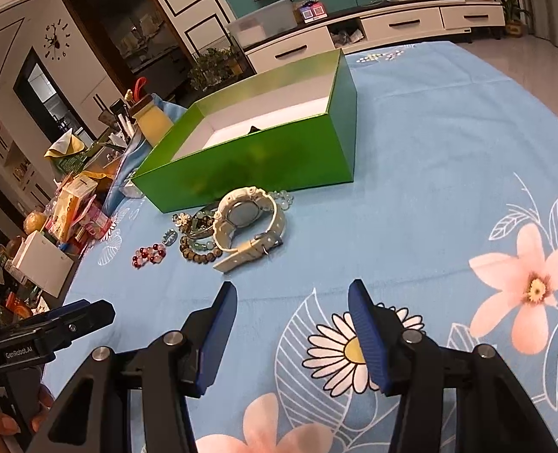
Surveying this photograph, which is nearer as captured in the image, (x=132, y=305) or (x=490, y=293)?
(x=490, y=293)

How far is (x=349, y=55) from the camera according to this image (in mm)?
460

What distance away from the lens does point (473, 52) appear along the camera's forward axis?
1.12m

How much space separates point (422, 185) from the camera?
0.20m

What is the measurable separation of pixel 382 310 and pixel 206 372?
0.07m

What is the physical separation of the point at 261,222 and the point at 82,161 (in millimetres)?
709

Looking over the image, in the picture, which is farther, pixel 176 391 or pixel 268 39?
pixel 268 39

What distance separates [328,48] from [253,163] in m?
1.75

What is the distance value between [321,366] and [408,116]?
27.3 centimetres

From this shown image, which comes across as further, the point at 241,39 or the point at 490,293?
the point at 241,39

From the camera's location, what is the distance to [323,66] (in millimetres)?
325

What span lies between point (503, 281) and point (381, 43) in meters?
1.91

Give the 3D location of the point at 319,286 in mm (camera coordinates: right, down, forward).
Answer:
(29, 43, 185)

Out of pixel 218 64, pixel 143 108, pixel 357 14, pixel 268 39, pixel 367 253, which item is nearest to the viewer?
pixel 367 253

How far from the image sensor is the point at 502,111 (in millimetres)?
197

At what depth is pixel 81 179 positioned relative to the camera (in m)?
0.43

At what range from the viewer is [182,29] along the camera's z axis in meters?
1.64

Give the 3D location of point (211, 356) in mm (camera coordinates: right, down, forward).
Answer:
(-24, 45, 81)

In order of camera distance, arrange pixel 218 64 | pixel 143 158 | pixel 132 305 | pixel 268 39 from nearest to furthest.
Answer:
pixel 132 305
pixel 143 158
pixel 268 39
pixel 218 64

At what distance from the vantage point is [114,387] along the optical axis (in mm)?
57

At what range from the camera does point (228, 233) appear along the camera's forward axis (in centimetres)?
24.8

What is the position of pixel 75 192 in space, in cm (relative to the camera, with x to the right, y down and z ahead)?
(-39.4, -6.1, 39.4)

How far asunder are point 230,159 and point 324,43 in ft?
5.71
